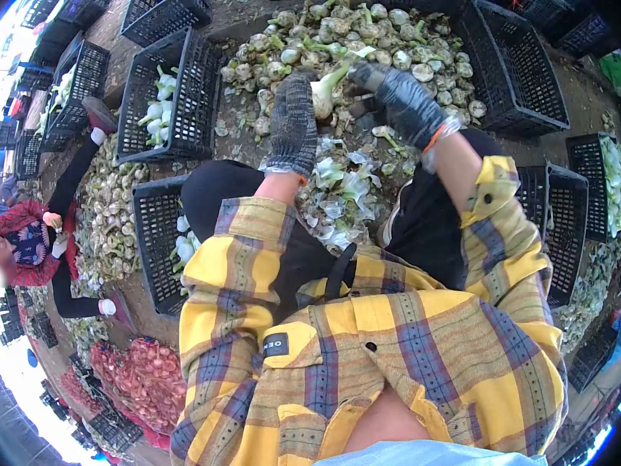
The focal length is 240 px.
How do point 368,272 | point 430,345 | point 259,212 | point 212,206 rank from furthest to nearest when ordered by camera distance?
point 368,272 → point 212,206 → point 259,212 → point 430,345

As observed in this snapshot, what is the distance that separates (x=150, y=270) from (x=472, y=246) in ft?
2.746

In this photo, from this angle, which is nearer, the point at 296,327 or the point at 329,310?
the point at 296,327

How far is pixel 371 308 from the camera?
26.7 centimetres

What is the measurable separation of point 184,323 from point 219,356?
2.62 inches

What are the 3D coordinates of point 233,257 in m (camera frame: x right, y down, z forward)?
(-0.086, 0.028, 0.258)

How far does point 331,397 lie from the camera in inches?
7.24

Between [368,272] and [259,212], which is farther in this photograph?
[368,272]

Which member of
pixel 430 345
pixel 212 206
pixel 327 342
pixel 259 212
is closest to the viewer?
pixel 430 345

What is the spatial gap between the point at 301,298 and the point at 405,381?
0.224m

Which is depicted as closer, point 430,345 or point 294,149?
point 430,345

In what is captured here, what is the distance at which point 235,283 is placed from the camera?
24.7cm

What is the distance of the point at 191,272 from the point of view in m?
0.248

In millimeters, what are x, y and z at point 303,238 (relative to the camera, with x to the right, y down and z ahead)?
(-12, 10, 406)

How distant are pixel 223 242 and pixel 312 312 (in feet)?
0.436

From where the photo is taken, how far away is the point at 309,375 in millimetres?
202

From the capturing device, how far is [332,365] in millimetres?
217

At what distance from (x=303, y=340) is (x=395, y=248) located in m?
0.252

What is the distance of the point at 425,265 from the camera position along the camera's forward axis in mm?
372

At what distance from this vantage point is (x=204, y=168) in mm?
309

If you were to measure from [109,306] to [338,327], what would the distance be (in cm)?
127.1

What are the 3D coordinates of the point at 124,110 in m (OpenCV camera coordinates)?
(-0.644, -0.430, 0.557)

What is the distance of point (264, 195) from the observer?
280 millimetres
